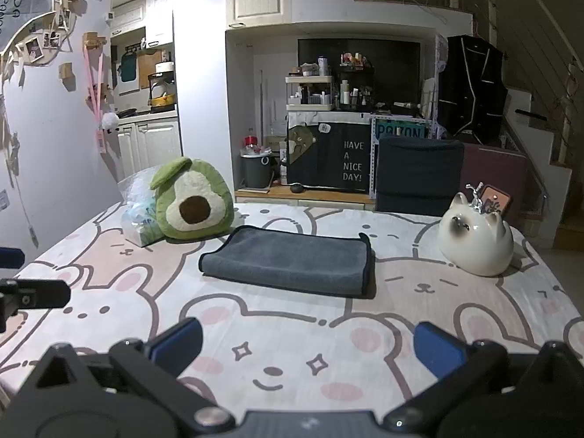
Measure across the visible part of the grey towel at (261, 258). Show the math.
Actual size ≈ 29.7 cm
Endpoints: (203, 255), (370, 266)
Size in pixels = √((370 − 203)² + (266 − 255)²) = 167 px
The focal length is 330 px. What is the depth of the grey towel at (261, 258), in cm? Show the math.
Distance = focal length × actual size / size in pixels = 330 × 29.7 / 167 = 58.7 cm
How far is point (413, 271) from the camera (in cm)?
57.5
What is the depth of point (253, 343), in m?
0.43
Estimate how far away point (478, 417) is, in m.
0.05
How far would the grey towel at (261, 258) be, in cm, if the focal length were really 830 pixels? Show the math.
Distance = focal length × actual size / size in pixels = 830 × 29.7 / 167 = 147.6 cm
